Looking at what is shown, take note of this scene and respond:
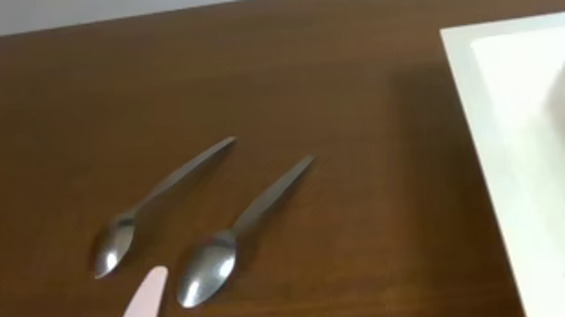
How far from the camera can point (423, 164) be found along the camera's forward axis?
0.361m

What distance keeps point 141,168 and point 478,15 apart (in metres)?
0.303

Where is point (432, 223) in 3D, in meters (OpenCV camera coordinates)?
(0.083, 0.036, 0.320)

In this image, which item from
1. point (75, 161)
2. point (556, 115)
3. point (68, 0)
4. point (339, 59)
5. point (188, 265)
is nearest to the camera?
point (188, 265)

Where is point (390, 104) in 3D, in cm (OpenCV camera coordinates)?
(7.8, -3.8, 42.0)

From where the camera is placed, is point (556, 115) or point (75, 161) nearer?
point (556, 115)

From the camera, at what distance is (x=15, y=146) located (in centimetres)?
48.5

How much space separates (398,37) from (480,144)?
0.227 metres

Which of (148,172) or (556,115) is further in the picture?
(148,172)

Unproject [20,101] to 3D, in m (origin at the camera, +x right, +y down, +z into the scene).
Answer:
(-0.231, -0.050, 0.548)

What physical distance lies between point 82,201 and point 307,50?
0.223m

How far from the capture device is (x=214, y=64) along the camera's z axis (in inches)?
20.68

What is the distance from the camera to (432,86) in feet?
1.401

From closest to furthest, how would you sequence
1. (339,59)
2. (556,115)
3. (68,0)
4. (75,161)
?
(556,115) → (75,161) → (339,59) → (68,0)

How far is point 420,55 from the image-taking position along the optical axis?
0.464m

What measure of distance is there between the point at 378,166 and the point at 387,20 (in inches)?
7.94

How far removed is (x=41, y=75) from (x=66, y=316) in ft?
1.057

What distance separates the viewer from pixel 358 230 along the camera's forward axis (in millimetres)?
329

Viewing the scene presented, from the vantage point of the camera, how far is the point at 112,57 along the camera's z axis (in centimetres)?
58.3

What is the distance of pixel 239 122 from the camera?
44.4 cm

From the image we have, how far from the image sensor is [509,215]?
0.800 ft

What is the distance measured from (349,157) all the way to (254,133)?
0.259 ft

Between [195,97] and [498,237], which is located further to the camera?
[195,97]
